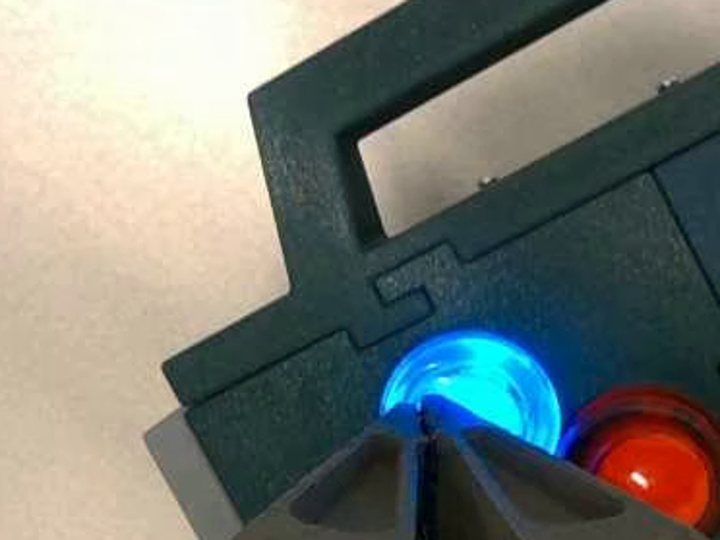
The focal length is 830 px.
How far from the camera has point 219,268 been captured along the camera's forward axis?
0.815 feet

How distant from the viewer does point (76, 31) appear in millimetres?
247

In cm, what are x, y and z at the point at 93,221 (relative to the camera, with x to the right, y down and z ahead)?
(-8.1, -1.5, 25.2)

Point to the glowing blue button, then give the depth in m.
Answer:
(475, 384), 0.145 m

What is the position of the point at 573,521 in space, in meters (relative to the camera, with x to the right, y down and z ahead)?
(0.023, 0.027, 0.088)

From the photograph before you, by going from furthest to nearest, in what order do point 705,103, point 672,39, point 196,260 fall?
point 196,260 → point 672,39 → point 705,103

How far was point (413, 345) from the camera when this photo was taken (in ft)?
0.51

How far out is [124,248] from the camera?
0.826 feet

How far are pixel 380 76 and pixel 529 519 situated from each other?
3.52 inches

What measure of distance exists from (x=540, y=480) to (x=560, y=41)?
0.529 ft

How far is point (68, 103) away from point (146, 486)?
4.75 inches

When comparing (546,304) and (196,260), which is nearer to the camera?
(546,304)

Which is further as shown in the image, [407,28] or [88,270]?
[88,270]

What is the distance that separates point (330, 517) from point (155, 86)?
18.4 centimetres

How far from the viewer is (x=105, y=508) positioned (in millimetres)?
262

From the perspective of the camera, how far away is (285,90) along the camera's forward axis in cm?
15.4

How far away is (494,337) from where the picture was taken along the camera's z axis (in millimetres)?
150

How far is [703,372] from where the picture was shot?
0.482 ft

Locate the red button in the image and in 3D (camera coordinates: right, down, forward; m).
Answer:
[659,457], at (0.052, 0.033, 0.142)
